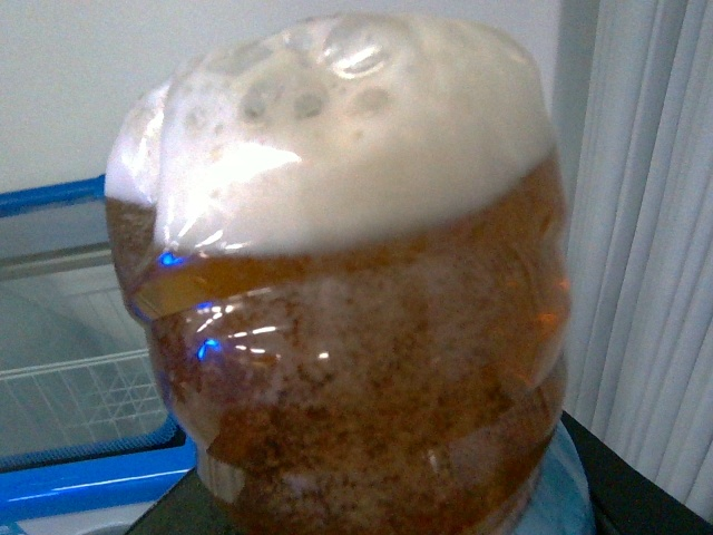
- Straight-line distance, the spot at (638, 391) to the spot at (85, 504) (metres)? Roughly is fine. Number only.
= 0.61
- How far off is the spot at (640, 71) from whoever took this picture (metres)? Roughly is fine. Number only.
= 0.43
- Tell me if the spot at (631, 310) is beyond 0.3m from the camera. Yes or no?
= yes
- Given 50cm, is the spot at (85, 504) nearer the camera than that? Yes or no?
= yes
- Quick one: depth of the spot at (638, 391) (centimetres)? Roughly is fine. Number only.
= 56
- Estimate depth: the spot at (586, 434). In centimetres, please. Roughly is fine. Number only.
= 7
